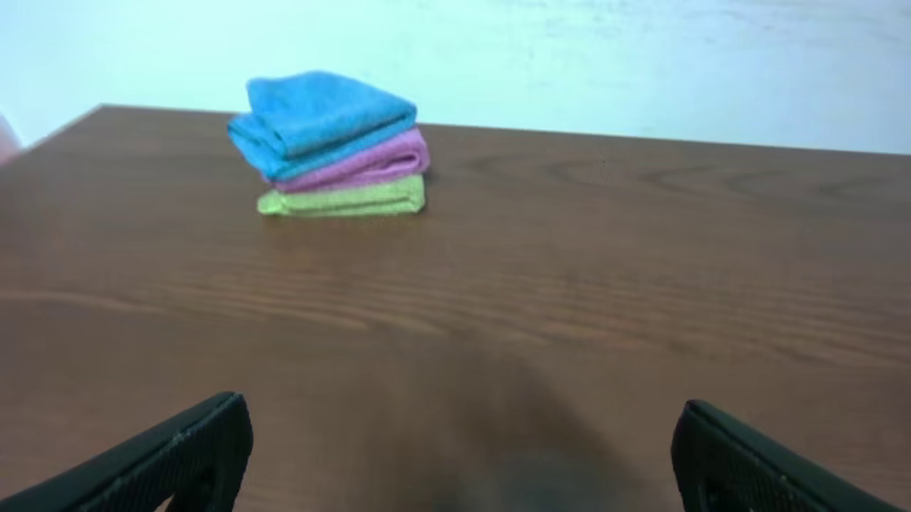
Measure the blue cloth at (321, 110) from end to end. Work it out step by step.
Physical size ≈ 14.8 cm
Edges: (235, 142), (379, 90)
Size in pixels = sqrt((379 - 235)^2 + (142 - 90)^2) = 153 px
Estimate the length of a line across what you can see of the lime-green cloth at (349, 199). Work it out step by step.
Physical size ≈ 15.9 cm
Edges: (258, 208), (424, 193)
Size in pixels = sqrt((424 - 258)^2 + (208 - 193)^2) = 167 px
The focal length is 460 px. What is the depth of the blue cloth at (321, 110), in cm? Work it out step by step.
Distance = focal length * physical size / size in pixels = 460 * 14.8 / 153 = 44.5 cm
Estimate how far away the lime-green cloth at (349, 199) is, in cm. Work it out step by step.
Distance = focal length * physical size / size in pixels = 460 * 15.9 / 167 = 43.8 cm
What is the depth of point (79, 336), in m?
0.334
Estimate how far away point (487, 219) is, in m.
0.451
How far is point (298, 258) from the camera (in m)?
0.404
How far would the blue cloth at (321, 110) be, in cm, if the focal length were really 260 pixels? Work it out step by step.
Distance = focal length * physical size / size in pixels = 260 * 14.8 / 153 = 25.2 cm
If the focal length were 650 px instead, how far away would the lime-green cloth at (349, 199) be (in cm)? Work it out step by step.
Distance = focal length * physical size / size in pixels = 650 * 15.9 / 167 = 61.9 cm
